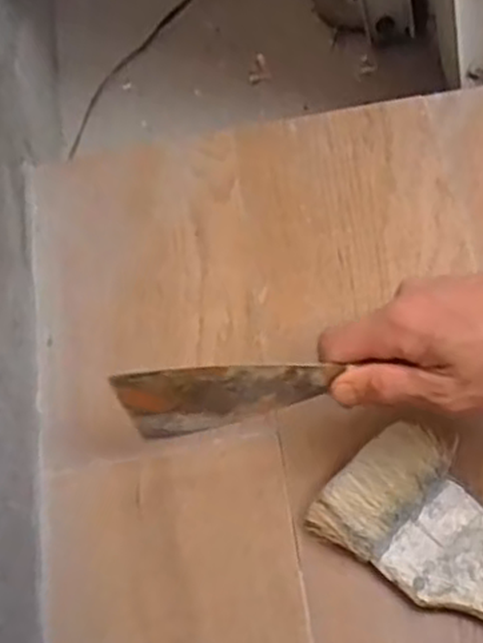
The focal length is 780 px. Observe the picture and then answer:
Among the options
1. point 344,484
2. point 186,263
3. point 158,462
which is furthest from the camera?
point 186,263

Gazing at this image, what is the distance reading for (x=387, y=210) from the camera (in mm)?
551

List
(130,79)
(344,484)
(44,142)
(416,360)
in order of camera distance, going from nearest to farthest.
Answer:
(416,360)
(344,484)
(44,142)
(130,79)

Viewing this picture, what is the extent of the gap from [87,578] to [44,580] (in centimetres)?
2.5

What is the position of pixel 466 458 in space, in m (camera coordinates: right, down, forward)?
(0.134, 0.082, 0.446)

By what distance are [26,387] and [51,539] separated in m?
0.097

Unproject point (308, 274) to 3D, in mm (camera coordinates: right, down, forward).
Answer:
(47, -32, 536)

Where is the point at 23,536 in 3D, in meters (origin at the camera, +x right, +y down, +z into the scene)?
(-0.124, 0.124, 0.453)

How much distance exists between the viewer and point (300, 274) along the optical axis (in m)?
0.538

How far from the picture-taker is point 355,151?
58.1cm

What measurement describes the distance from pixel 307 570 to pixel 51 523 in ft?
0.518

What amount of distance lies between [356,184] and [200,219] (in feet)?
0.380

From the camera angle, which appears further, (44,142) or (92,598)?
(44,142)

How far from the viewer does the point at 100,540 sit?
1.522 ft

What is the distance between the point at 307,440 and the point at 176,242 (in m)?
0.183

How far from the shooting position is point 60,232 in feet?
1.938

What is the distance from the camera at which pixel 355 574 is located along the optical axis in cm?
42.5

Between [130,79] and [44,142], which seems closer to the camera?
[44,142]

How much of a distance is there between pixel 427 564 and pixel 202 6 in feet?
2.046

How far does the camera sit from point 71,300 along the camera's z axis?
0.557m

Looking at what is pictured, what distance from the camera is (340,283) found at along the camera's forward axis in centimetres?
52.6

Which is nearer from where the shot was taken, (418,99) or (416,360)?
(416,360)

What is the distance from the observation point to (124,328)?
21.21 inches
